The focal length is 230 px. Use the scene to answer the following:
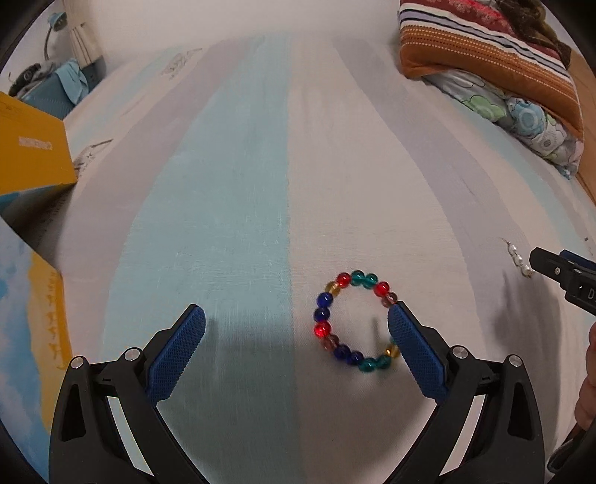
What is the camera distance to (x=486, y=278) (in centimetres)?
15.0

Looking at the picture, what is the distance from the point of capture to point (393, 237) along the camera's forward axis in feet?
0.56

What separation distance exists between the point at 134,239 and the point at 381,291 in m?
0.20

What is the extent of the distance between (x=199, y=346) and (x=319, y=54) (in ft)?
2.44

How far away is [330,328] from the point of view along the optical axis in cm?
13.0

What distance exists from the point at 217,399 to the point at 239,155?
0.22 m

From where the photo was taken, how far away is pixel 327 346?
0.12 meters

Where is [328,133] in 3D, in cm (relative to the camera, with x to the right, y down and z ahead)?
(4.0, -13.7, 26.0)

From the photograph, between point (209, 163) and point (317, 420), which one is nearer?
point (317, 420)

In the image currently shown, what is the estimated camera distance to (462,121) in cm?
35.3

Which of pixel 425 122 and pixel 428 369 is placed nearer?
pixel 428 369

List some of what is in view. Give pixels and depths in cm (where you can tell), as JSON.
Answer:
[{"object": "yellow cardboard box", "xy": [32, 149]}, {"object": "striped pillow", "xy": [495, 63]}, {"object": "striped bed sheet", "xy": [238, 209], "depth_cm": 18.5}]

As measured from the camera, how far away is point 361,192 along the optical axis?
0.20 m

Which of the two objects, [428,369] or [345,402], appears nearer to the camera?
[428,369]

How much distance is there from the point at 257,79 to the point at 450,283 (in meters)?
0.49

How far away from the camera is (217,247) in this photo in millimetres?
163

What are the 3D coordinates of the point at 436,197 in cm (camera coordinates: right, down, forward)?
(14.6, -4.8, 20.2)

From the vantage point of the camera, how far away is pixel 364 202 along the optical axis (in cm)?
19.2
